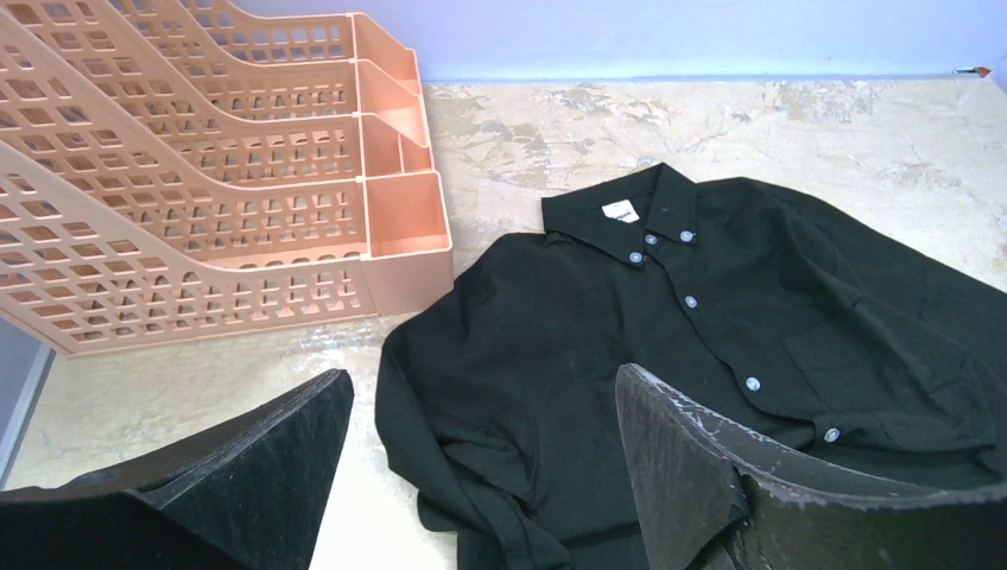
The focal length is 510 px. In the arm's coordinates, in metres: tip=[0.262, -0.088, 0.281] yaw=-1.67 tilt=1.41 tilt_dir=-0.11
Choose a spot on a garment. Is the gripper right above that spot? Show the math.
Garment: at (722, 284)
Spot straight below the gripper: (477, 513)
Gap right in the picture ≈ 0.227 m
Gap up in the picture ≈ 0.212 m
Picture right, in the arm's axes = (cos(yaw), sin(yaw)) = (cos(-1.67), sin(-1.67)) = (-0.099, -0.995)
Picture up, in the arm's axes = (-sin(yaw), cos(yaw)) = (0.995, -0.099)
Move = gap right × picture right + gap up × picture up = 0.227 × (-0.099, -0.995) + 0.212 × (0.995, -0.099) = (0.188, -0.247) m
New position = tip + move = (0.262, -0.088) + (0.188, -0.247) = (0.450, -0.335) m
Length of the move = √(0.188² + (-0.247)²) = 0.310 m
Lined up (within 0.02 m)? 0.310 ≥ 0.02, so no
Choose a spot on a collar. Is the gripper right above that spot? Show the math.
Collar: at (575, 219)
Spot straight below the gripper: (477, 513)
Gap right in the picture ≈ 0.088 m
Gap up in the picture ≈ 0.282 m
Picture right, in the arm's axes = (cos(yaw), sin(yaw)) = (cos(-1.67), sin(-1.67)) = (-0.099, -0.995)
Picture up, in the arm's axes = (-sin(yaw), cos(yaw)) = (0.995, -0.099)
Move = gap right × picture right + gap up × picture up = 0.088 × (-0.099, -0.995) + 0.282 × (0.995, -0.099) = (0.272, -0.115) m
New position = tip + move = (0.262, -0.088) + (0.272, -0.115) = (0.534, -0.203) m
Length of the move = √(0.272² + (-0.115)²) = 0.295 m
Lined up (within 0.02 m)? 0.295 ≥ 0.02, so no
